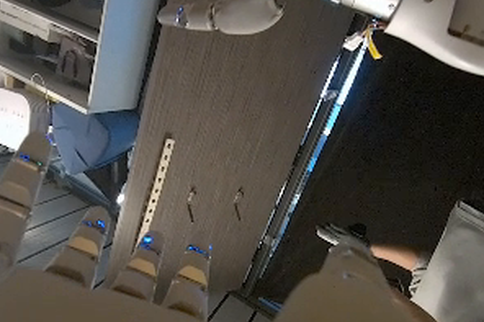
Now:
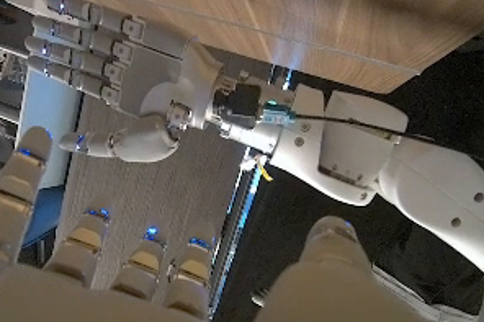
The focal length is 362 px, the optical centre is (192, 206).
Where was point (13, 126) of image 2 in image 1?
[92, 45]
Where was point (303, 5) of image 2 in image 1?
out of view
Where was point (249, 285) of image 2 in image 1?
[316, 220]
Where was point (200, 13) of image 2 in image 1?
out of view
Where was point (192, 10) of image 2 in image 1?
out of view
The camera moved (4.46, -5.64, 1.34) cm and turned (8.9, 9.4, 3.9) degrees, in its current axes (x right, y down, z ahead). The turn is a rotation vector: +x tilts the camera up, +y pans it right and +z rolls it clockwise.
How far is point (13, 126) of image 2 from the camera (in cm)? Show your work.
Match in image 1: (92, 45)
Lens distortion: small, but non-square pixels can throw off triangulation
Depth ≈ 192.8 cm
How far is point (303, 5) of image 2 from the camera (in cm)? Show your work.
Match in image 1: out of view, so can't triangulate
Depth ≈ 36.5 cm
